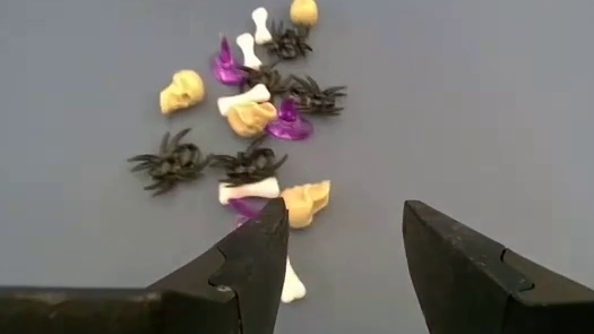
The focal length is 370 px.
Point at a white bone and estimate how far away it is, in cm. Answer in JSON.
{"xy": [257, 94], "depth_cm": 17.4}
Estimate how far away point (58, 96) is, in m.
0.172
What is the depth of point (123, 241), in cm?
13.9
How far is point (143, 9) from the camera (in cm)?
20.9
